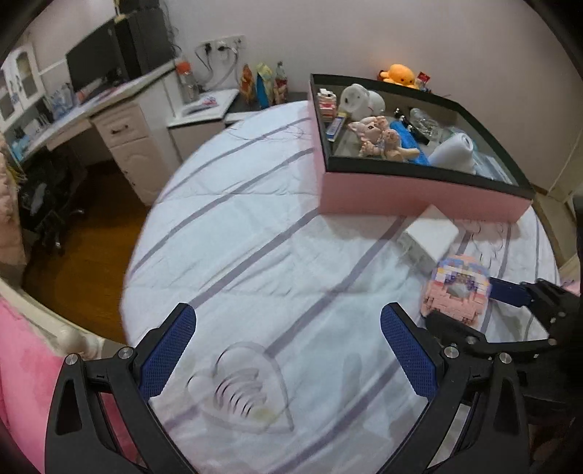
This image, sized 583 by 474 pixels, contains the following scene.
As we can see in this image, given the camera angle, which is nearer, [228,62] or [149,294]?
[149,294]

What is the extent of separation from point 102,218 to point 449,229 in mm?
1762

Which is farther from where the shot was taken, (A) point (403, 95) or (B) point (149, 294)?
(A) point (403, 95)

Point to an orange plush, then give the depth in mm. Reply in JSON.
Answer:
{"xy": [399, 74], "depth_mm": 781}

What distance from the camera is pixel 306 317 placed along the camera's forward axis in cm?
14.1

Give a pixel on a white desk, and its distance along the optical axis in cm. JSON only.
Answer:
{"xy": [120, 120], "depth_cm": 67.8}

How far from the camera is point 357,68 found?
93.4 cm

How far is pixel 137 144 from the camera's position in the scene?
81.0 cm

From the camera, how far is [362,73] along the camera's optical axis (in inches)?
37.68

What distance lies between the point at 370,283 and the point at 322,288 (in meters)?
0.036

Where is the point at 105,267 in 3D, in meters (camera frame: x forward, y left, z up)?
(0.975, 1.041, -0.155)

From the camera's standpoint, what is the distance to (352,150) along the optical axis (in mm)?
238

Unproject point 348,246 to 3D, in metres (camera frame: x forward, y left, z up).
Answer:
(0.171, -0.049, -0.005)

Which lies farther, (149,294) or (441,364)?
(149,294)

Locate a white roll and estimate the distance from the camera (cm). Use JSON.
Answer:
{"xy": [453, 151], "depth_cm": 18.3}

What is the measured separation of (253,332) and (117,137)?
1.118 meters

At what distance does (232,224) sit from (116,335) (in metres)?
1.080

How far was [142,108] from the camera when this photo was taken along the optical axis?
0.677m

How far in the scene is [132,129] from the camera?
0.733 metres

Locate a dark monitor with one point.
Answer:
(93, 60)

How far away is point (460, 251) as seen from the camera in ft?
0.540

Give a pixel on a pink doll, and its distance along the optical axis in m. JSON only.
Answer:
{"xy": [376, 135], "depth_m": 0.203}

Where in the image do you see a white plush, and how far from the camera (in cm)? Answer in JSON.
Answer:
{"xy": [360, 98], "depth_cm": 23.9}
